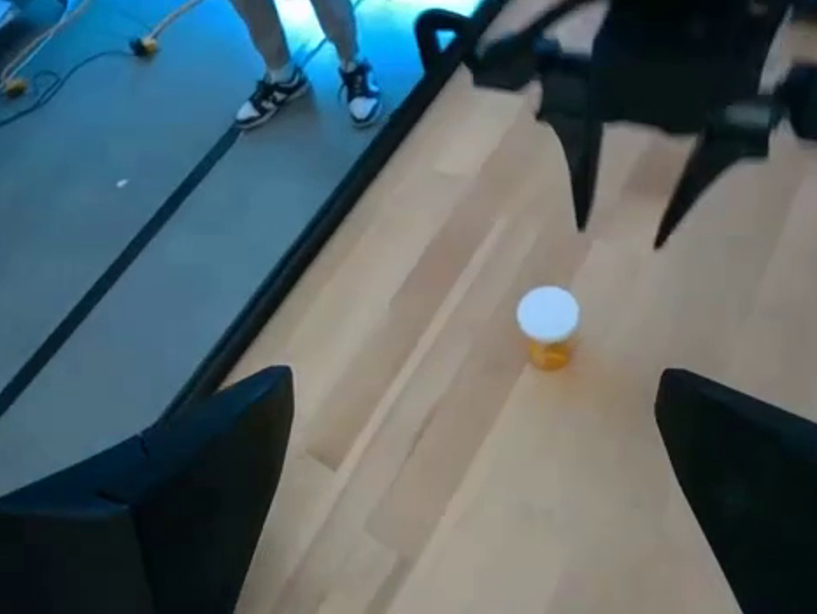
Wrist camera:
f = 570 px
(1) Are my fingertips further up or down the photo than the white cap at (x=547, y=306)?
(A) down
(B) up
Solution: A
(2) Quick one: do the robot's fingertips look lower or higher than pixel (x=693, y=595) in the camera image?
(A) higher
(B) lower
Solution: A
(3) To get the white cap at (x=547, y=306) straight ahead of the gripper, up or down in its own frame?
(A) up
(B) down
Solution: B
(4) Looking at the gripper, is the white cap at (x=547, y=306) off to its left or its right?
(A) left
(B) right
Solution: B
